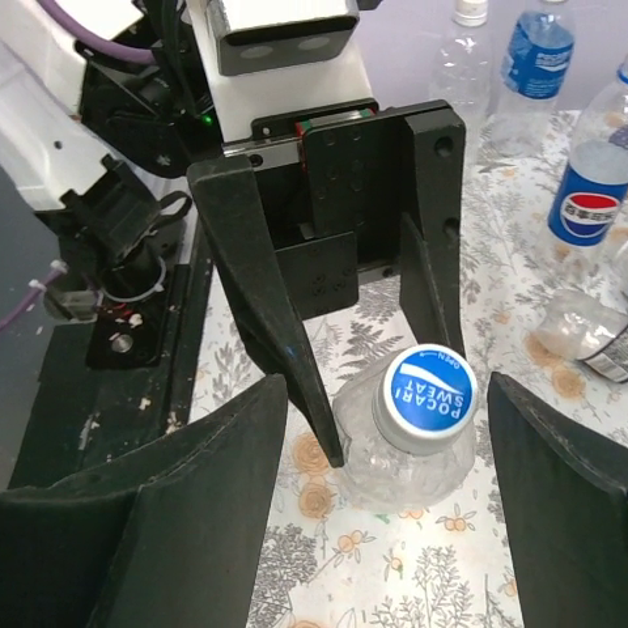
(1) To correct an aim that landed on the Pepsi bottle located at (616,131) when the cap located at (427,395) was the target, which way in the image should it move, right or left?
Solution: left
(2) Suppose a person claims the cap located at (427,395) is farther from the lens than the Pepsi bottle located at (616,131). Is that person right or wrong?
Solution: wrong
(3) Suppose a depth sensor's output is colored so far things are bright and near things are dark. Which of the cap located at (427,395) or the Pepsi bottle located at (616,131) shows up brighter?
Solution: the Pepsi bottle
(4) If you nudge a selection box from the Pepsi bottle located at (616,131) to the cap located at (427,395) on this image using arrow keys, do you press right or left?
Solution: left
(5) With y measured downward from the top of the image, whose center has the higher y number, the cap located at (427,395) or the Pepsi bottle located at (616,131)?
Solution: the cap
